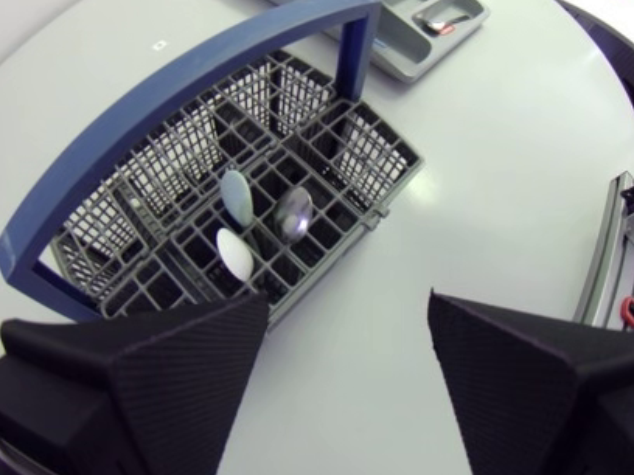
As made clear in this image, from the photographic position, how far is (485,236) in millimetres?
342

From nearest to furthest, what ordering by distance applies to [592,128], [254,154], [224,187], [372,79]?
[224,187] < [254,154] < [372,79] < [592,128]

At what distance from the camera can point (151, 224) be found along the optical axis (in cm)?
19.1

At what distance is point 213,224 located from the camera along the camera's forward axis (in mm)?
195

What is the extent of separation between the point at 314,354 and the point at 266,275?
130 millimetres

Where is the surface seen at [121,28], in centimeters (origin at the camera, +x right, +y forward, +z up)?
(-29.3, 38.7, 29.1)

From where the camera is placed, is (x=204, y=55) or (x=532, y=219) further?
(x=532, y=219)

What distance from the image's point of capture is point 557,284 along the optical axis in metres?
0.33

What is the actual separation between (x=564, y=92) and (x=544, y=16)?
264 millimetres

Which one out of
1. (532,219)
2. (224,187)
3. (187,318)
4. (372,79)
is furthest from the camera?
(372,79)

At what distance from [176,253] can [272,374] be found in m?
0.15

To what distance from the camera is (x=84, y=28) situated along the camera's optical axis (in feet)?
1.26

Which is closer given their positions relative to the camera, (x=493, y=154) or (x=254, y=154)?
(x=254, y=154)

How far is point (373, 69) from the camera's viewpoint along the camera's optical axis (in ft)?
1.31

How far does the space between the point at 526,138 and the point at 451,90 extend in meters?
0.12

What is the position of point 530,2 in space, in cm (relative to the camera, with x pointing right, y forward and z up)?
(46.5, 54.3, 51.9)

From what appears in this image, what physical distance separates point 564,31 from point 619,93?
183mm

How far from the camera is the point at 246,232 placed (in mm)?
192

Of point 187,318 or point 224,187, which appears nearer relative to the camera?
point 187,318

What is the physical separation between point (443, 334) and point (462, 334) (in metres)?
0.01

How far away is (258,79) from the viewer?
229 mm

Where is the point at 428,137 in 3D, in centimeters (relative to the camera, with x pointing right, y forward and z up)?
(12.5, 37.3, 11.3)

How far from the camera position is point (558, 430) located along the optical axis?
0.04 m
